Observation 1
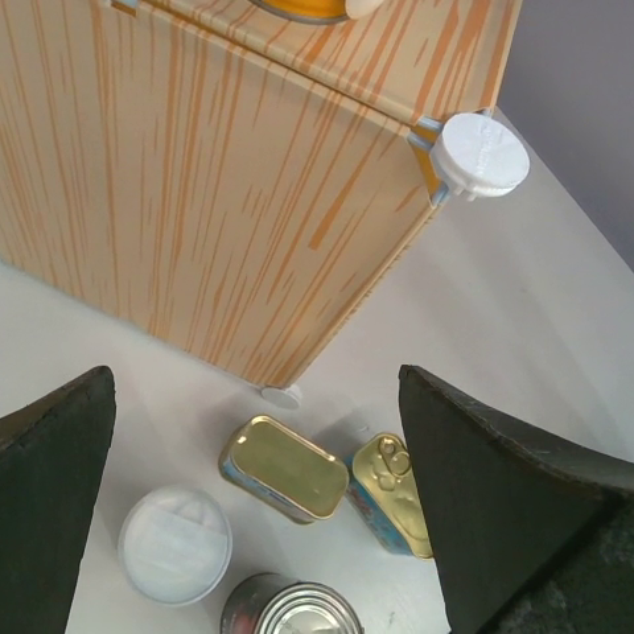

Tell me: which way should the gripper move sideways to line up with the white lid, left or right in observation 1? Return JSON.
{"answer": "left"}
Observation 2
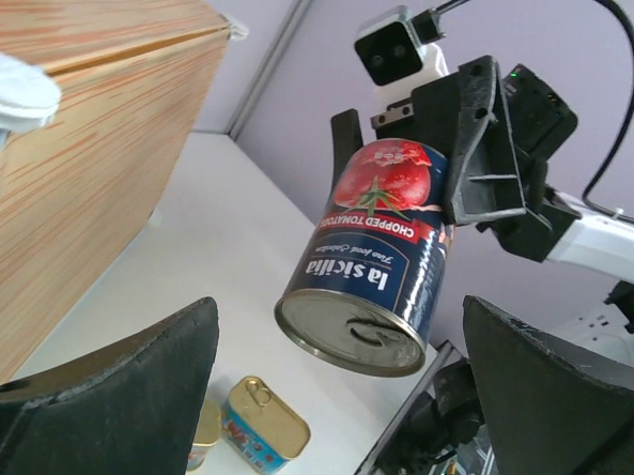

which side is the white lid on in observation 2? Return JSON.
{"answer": "left"}
